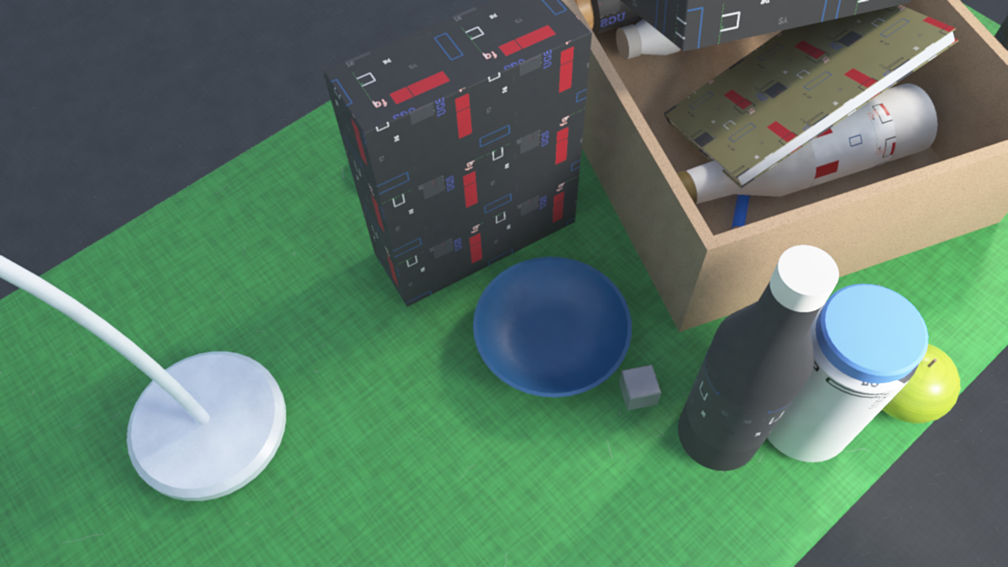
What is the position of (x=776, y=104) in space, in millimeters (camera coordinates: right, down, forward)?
(223, -146, 686)

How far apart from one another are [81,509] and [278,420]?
152 mm

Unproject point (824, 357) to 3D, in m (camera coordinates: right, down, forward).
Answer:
(0.193, 0.045, 0.506)

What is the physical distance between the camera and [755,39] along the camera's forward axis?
0.828 meters

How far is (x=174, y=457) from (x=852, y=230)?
0.523 metres

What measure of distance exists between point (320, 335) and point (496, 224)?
167mm

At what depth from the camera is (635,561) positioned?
0.580 meters

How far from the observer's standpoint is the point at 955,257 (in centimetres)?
69.9

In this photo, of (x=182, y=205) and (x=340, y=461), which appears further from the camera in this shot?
(x=182, y=205)

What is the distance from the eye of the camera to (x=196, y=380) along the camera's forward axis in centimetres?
63.7

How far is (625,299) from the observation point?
2.248 ft

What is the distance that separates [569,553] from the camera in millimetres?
584

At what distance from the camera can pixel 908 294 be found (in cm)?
68.2

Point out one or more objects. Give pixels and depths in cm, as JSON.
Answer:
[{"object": "bottle", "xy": [835, 149], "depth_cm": 68.6}]

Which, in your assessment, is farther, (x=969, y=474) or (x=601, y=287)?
(x=969, y=474)

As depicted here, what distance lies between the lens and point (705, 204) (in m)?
0.728

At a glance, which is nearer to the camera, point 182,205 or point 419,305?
point 419,305

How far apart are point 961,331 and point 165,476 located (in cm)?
61.4
